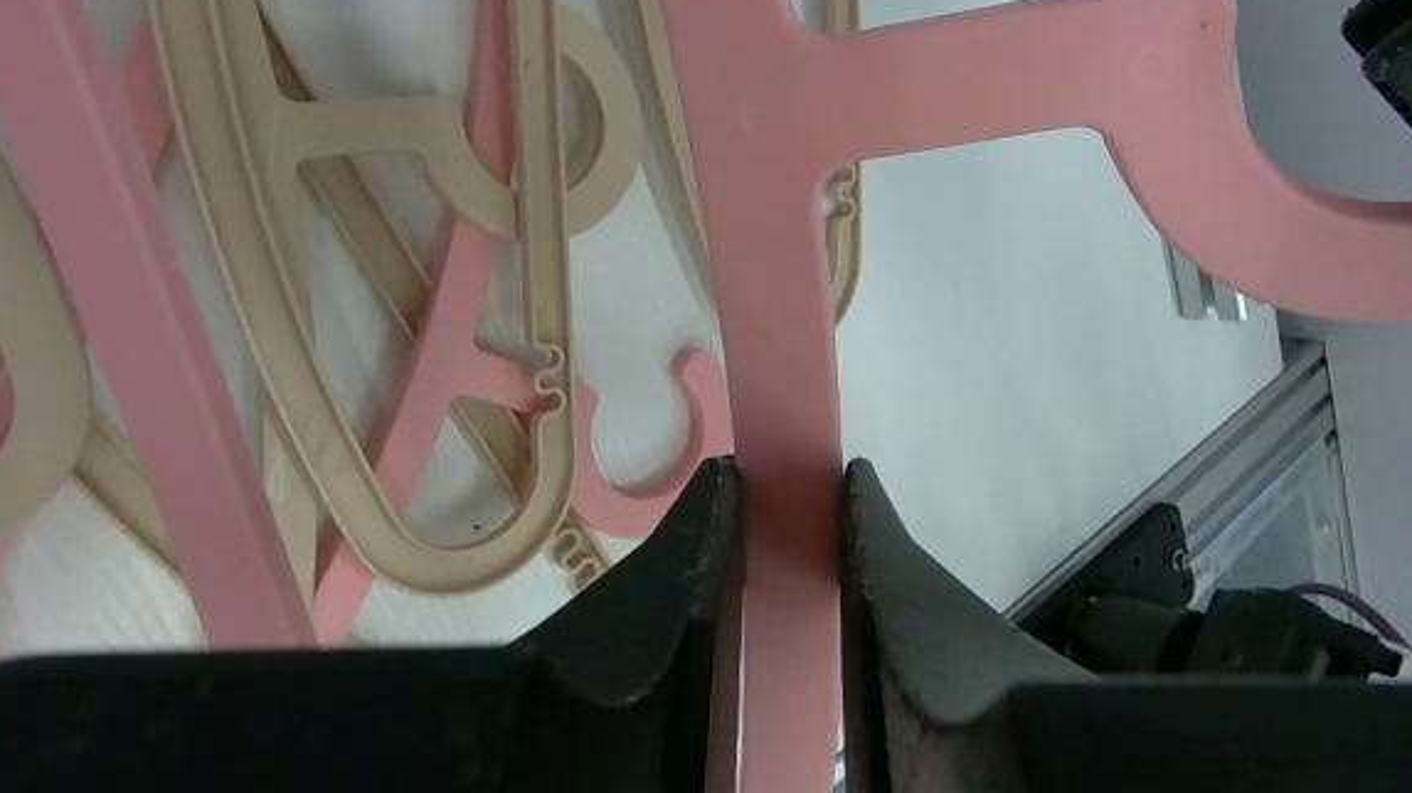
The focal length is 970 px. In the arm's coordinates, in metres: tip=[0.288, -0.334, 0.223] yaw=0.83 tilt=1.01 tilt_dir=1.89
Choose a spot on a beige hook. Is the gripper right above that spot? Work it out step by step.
Beige hook: pixel (40, 348)
Where the gripper would land: (785, 485)
Offset right in the image ≈ -0.097 m
Offset up in the image ≈ 0.021 m
Image right, in the arm's axes = (cos(yaw), sin(yaw)) = (cos(0.83), sin(0.83)) = (0.675, 0.738)
Image up, in the arm's axes = (-sin(yaw), cos(yaw)) = (-0.738, 0.675)
Move = offset right × image right + offset up × image up = -0.097 × (0.675, 0.738) + 0.021 × (-0.738, 0.675) = (-0.081, -0.057) m
New position = tip + move = (0.288, -0.334) + (-0.081, -0.057) = (0.207, -0.391) m
Length of the move = √((-0.081)² + (-0.057)²) = 0.099 m
Lined up (within 0.02 m)? 0.099 ≥ 0.02, so no
